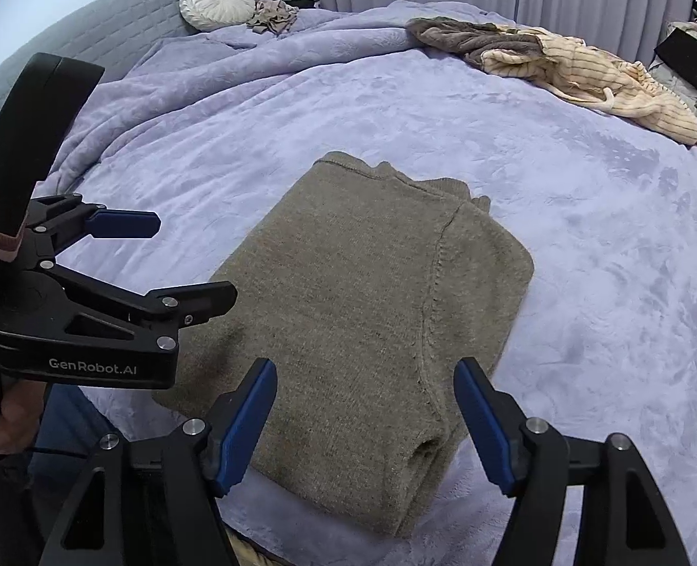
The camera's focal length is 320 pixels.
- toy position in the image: Not in this picture.
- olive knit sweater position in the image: (366, 312)
